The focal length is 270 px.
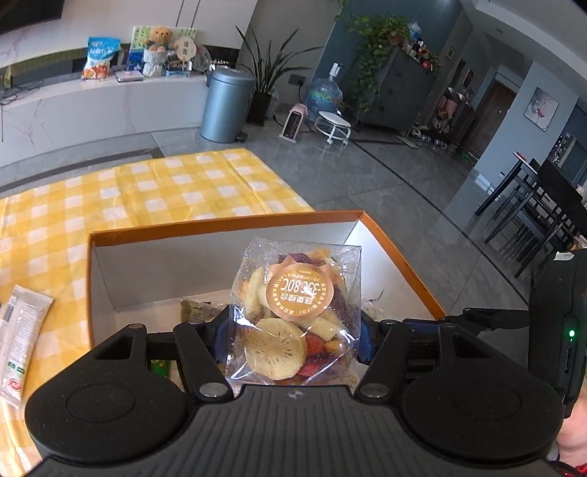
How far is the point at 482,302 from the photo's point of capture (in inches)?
47.59

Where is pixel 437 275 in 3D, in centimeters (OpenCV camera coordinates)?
(69.9, 14.6, 121.4)

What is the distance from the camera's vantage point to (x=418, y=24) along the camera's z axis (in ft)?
6.493

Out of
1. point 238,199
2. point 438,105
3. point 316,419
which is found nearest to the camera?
point 316,419

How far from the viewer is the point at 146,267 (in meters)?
0.212

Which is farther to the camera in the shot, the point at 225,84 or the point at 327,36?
the point at 327,36

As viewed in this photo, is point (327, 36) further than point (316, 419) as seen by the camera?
Yes

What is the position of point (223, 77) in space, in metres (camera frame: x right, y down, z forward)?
(-0.356, -0.831, 1.147)

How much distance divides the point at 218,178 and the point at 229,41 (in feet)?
4.877

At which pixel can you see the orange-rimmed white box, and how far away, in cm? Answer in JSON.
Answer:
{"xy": [219, 226], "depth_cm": 22.3}

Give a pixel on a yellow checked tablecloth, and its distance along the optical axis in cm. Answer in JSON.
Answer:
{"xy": [146, 191], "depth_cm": 36.5}

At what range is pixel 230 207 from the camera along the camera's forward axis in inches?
15.88

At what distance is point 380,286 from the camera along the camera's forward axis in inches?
12.21

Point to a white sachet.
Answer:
[18, 337]

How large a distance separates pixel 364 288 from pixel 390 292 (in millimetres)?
42

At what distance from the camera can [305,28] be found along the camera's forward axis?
1.552 metres

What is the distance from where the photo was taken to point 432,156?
9.928 ft

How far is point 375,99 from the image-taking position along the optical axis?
2.169 metres

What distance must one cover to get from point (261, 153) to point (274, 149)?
0.127 meters

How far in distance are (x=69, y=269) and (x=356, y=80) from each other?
257.8 centimetres
